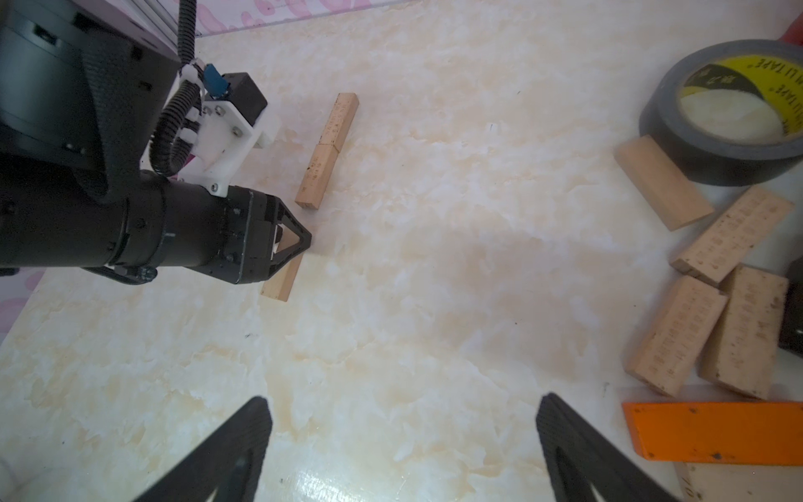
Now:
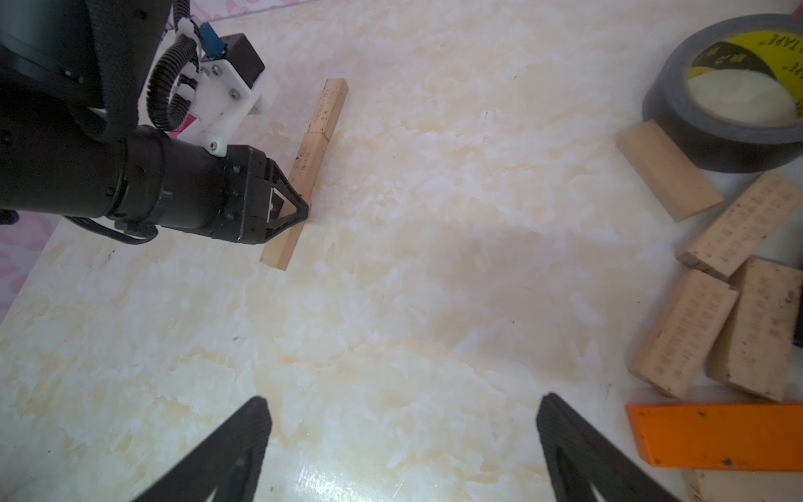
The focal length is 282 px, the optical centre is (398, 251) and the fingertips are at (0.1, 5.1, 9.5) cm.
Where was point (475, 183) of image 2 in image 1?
[480, 191]
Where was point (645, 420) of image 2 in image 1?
[640, 416]
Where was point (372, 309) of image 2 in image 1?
[380, 309]
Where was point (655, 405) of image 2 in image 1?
[650, 403]
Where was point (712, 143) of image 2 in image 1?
[704, 158]
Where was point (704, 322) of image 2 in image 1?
[696, 325]
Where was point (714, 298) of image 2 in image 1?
[705, 302]
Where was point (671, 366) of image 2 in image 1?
[664, 366]
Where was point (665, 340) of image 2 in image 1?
[659, 342]
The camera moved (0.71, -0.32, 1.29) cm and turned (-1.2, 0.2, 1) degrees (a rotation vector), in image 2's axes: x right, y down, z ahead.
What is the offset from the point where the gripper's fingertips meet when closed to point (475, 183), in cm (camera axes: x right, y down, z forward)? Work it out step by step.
Same point in image 1: (480, 191)
Lens distortion: small
With the camera's turn undone = (480, 191) rotated by (1.2, -0.2, -1) degrees = (478, 183)
Disparity in x = 478 - 475 = 3 px, too small to triangulate
Depth ≈ 26.4 cm
Right of the camera ≈ 7.3 cm
Down from the camera ≈ -6.0 cm
Offset = (right, down, depth) - fingertips = (7.3, -6.0, 26.4) - (0.1, 5.1, 9.5) = (7.2, -11.1, 16.9) cm
If I closed now, would that point be between the fingertips? no
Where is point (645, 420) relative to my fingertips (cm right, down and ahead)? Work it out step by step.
Same point in image 1: (640, 416)
Lens distortion: small
With the camera's turn undone = (640, 416) rotated by (1.2, -0.2, -1) degrees = (638, 404)
Disparity in y = 404 - 420 = -16 px
Pixels from centre = 404 - 251 = 153 px
Depth = (focal length · move down - pixels from centre · move ahead) / disparity = (282 · (-0.32) - 153 · 1.29) / (-16) = (-90.24 - 197.37) / (-16) = -287.61 / (-16) = 18.0 cm
Right of the camera ≈ 15.9 cm
Down from the camera ≈ 10.2 cm
Offset = (right, down, depth) - fingertips = (15.9, 10.2, 18.0) - (0.1, 5.1, 9.5) = (15.8, 5.1, 8.5) cm
If I closed now, would that point be between the fingertips? no
